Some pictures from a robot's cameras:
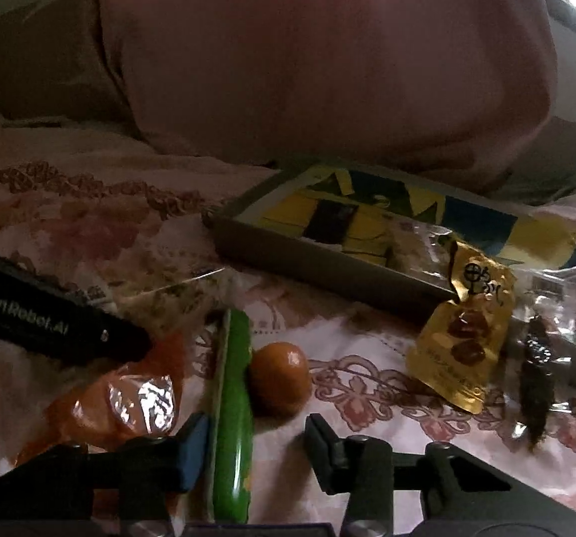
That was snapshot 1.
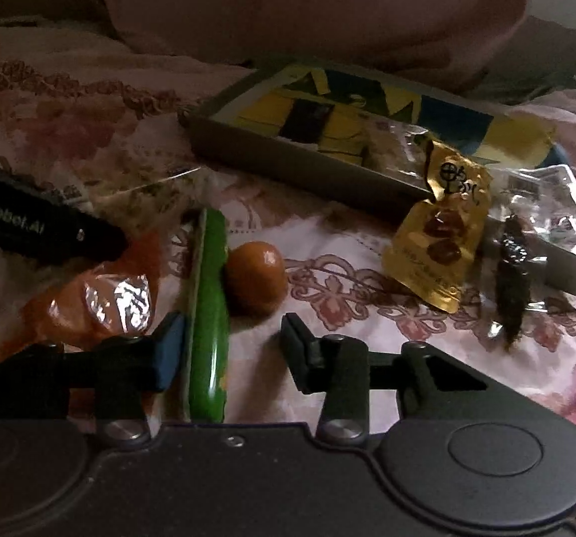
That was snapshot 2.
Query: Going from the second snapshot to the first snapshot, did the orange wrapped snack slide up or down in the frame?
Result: down
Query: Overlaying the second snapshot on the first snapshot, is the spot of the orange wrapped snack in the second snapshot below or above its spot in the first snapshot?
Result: above
